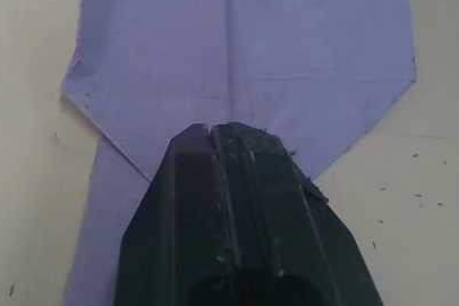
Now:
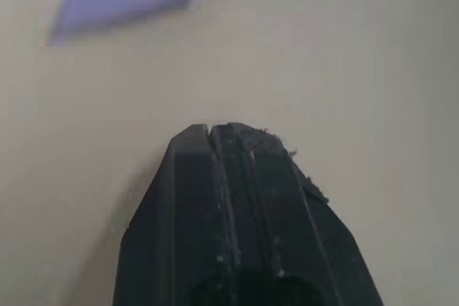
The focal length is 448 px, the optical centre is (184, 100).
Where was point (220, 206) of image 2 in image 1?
on the gripper
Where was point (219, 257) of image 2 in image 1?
on the gripper
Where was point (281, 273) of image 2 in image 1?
on the gripper
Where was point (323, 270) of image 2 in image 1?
on the gripper
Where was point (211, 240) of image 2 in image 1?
on the gripper
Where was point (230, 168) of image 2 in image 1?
on the gripper
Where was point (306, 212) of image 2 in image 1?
on the gripper
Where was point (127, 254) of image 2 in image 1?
on the gripper
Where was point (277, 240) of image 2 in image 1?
on the gripper
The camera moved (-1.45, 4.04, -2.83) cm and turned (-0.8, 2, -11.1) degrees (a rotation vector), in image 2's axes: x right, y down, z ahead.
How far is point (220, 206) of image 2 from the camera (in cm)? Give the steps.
In image 1: it moves with the camera, so can't triangulate
Depth ≈ 6.5 cm
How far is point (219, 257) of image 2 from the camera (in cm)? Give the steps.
In image 1: it moves with the camera, so can't triangulate
Depth ≈ 5.8 cm
